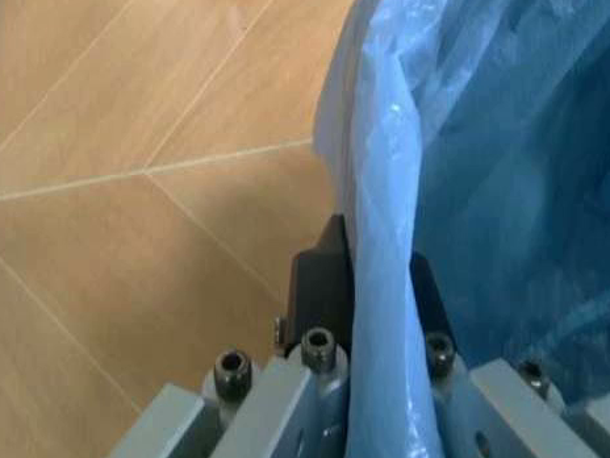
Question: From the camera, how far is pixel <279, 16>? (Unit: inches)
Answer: 20.8

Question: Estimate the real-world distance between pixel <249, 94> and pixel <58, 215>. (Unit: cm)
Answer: 22.3

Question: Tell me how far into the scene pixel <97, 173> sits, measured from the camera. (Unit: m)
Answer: 0.462

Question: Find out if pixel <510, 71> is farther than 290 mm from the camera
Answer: no

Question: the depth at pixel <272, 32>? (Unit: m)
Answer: 0.521

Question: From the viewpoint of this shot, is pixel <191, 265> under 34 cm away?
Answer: no

